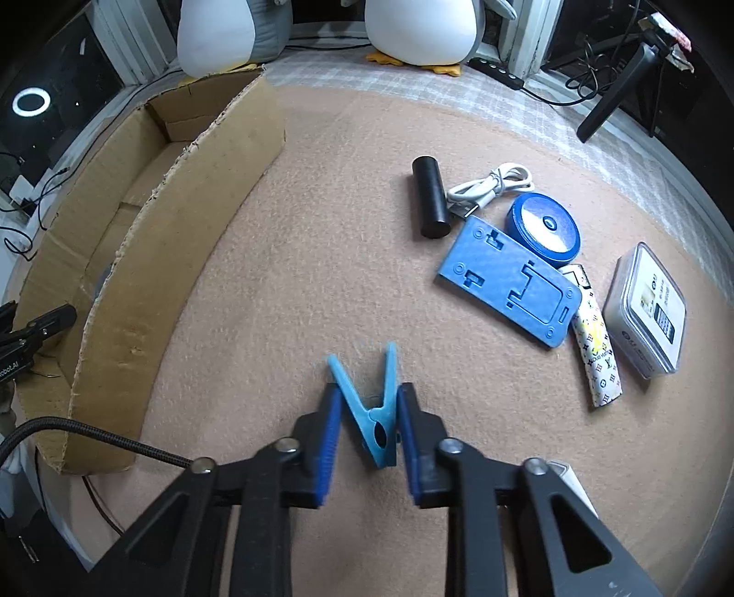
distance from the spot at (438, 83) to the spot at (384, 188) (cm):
17.4
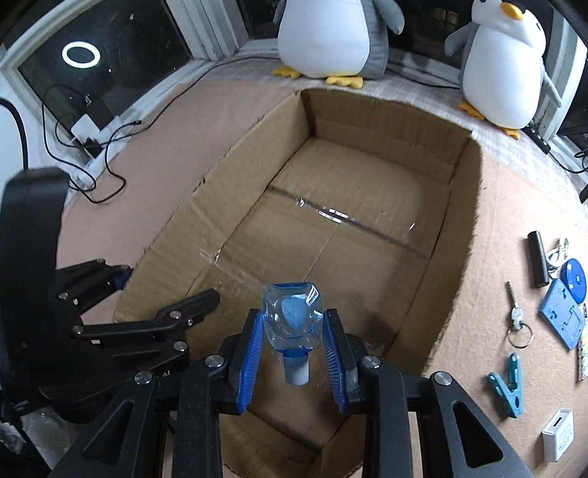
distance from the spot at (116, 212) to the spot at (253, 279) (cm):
24.9
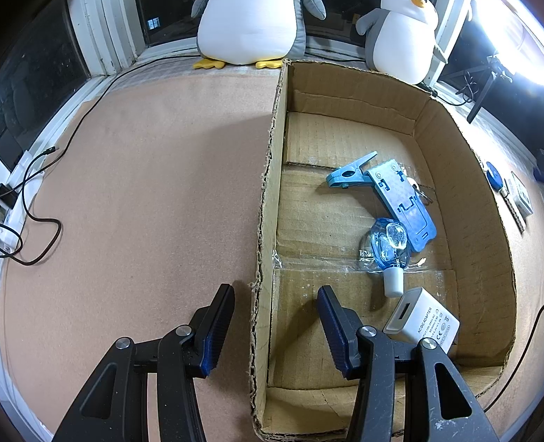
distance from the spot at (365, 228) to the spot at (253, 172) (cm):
10.0
